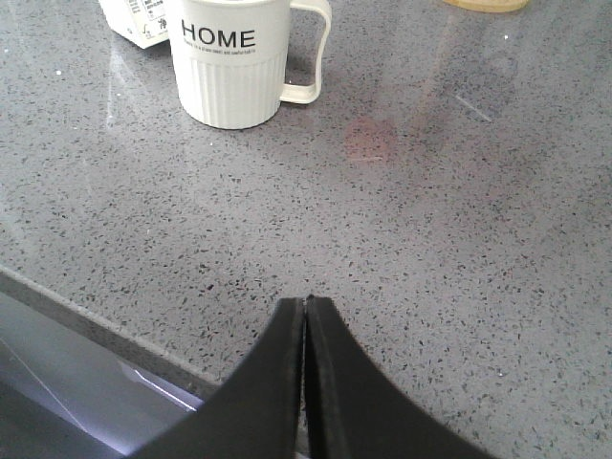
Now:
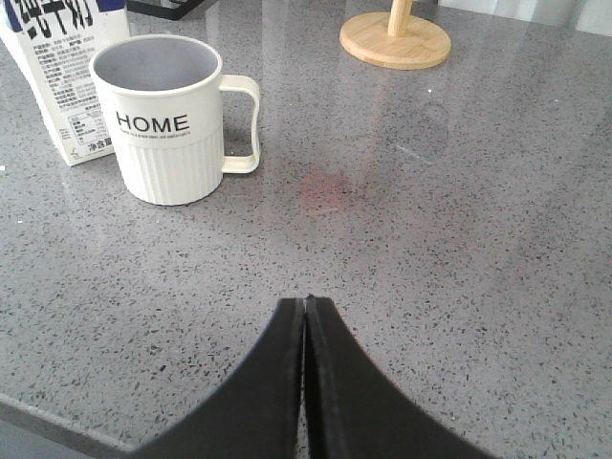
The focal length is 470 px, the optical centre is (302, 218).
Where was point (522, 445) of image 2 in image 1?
[569, 410]
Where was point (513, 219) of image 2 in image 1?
[583, 182]
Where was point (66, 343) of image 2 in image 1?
[117, 252]
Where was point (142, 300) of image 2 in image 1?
[193, 219]
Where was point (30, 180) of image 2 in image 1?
[86, 87]
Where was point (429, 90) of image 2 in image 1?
[506, 36]
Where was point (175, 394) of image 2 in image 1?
[221, 313]
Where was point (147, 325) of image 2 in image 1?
[197, 244]
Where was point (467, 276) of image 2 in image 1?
[528, 236]
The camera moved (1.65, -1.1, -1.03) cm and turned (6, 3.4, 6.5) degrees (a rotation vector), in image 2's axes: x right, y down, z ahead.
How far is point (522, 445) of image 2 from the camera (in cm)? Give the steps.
Same point in image 1: (569, 410)
Lens distortion: small
Without the rotation = (569, 410) rotated by (-6, -3.4, -6.5) degrees = (567, 431)
Parallax in x = 567 - 522 = 45 px
Pixels from centre = 567 - 302 = 265 px
Depth = (focal length * move right - pixels from centre * move ahead) / parallax = (470 * 1.65 - 265 * (-1.03)) / 45 = (775.5 - (-272.95)) / 45 = 1048.45 / 45 = 23.3 cm
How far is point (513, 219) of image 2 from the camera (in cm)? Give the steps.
Same point in image 1: (583, 182)
Lens distortion: small
Without the rotation = (583, 182) rotated by (-6, -3.4, -6.5) degrees = (542, 203)
Parallax in x = 542 - 513 = 29 px
Pixels from centre = 542 - 302 = 240 px
Depth = (focal length * move right - pixels from centre * move ahead) / parallax = (470 * 1.65 - 240 * (-1.03)) / 29 = (775.5 - (-247.2)) / 29 = 1022.7 / 29 = 35.3 cm
